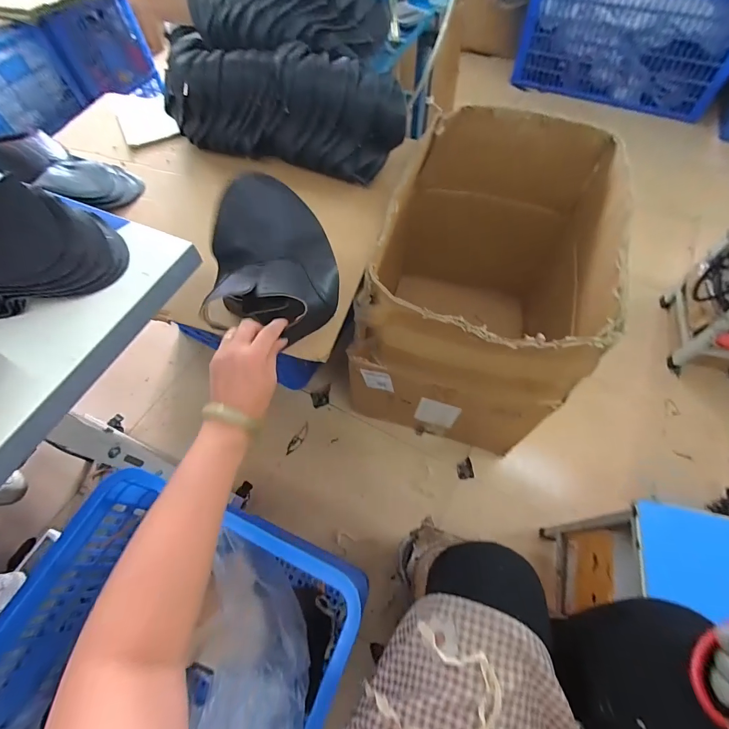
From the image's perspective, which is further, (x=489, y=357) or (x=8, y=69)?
(x=8, y=69)

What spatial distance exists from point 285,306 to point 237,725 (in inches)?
21.20

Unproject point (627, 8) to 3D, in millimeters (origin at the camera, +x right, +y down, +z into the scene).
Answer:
(1180, -1599, 1626)

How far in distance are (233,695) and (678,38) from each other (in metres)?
2.73

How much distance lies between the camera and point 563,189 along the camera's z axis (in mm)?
1005

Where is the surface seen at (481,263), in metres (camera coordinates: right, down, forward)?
(0.411, -0.355, 1.275)

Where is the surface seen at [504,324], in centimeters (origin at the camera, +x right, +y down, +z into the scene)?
(49.8, -14.2, 128.5)

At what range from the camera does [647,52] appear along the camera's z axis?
1.71 m

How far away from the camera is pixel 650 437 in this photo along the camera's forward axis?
44.22 inches

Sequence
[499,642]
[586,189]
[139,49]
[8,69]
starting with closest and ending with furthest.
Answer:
[499,642]
[586,189]
[8,69]
[139,49]

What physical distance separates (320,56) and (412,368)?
631 millimetres

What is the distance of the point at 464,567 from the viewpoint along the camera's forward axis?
0.41 meters

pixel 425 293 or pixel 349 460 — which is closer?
pixel 349 460

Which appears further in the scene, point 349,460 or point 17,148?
point 349,460

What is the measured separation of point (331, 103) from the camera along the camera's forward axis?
2.299ft

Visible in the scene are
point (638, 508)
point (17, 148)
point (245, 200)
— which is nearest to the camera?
point (245, 200)

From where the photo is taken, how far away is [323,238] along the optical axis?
0.51m

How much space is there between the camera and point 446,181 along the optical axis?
3.876 ft

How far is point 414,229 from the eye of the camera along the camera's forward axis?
1.31 m

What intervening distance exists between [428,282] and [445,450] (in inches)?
25.14

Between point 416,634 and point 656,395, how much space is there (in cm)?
118.7

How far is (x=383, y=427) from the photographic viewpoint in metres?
1.15

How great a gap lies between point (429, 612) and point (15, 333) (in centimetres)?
61.9
